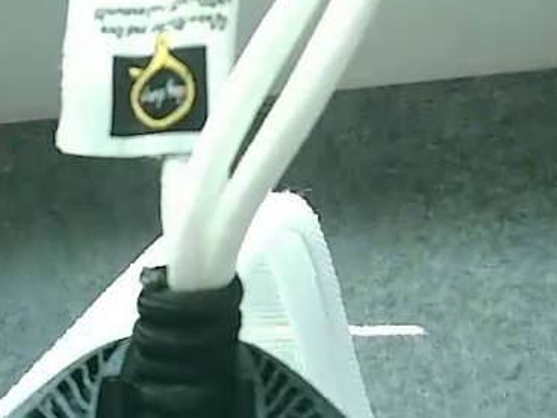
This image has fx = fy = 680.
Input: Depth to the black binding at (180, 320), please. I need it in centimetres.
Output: 11.4cm
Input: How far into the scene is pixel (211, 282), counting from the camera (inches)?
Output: 4.6in
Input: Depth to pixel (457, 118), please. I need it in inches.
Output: 16.0in
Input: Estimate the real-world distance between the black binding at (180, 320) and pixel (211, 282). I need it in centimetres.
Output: 0.8cm
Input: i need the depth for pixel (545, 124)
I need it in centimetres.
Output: 39.3cm
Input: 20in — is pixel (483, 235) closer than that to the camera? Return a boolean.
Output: true
